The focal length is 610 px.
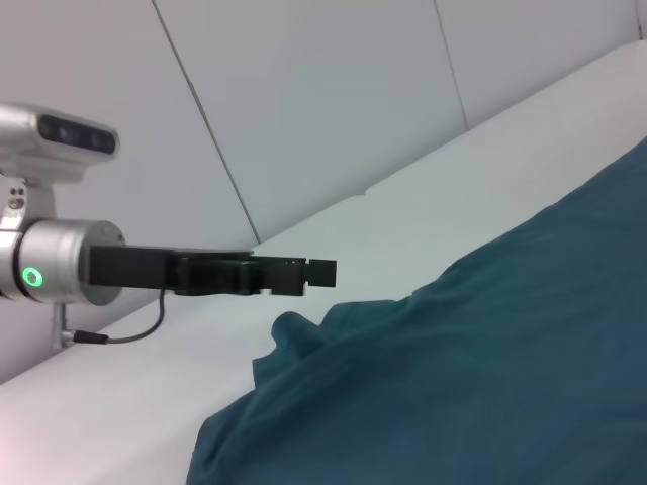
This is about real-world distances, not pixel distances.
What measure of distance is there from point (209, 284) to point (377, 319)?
188mm

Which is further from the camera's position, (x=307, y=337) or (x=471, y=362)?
(x=307, y=337)

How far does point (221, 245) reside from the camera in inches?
32.83

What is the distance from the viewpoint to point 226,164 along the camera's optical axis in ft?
2.662

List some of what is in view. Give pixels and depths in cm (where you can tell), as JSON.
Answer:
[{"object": "white wall", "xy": [303, 101], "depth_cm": 83.7}, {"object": "thin grey cable", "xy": [144, 335]}]

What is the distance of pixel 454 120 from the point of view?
958mm

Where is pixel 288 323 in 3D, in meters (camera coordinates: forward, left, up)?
(0.543, 0.036, -0.070)

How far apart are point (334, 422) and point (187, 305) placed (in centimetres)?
36.0

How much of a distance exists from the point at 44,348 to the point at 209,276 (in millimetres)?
463

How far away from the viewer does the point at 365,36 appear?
2.802 ft

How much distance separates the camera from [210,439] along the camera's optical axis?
451 mm

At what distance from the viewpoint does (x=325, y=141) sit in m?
0.865

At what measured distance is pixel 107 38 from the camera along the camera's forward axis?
2.316ft

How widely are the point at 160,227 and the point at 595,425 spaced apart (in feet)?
1.934

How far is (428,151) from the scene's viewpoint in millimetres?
947

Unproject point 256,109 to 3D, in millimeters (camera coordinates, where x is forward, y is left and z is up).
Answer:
(809, 96, 180)

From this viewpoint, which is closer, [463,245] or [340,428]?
[340,428]

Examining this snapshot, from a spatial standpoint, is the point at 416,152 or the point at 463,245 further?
the point at 416,152
